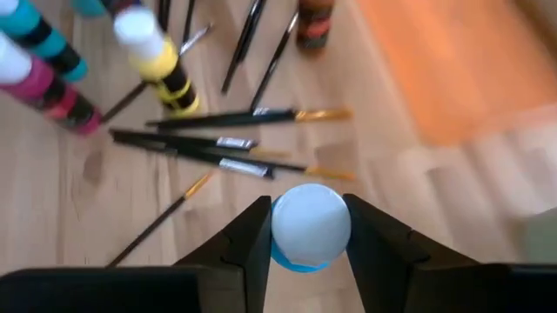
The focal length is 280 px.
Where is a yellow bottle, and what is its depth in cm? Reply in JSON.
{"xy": [150, 46], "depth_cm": 19.2}
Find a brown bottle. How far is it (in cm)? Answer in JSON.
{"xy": [318, 20], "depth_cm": 25.3}
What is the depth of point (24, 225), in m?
0.23
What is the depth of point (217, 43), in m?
0.30
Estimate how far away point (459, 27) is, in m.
0.31
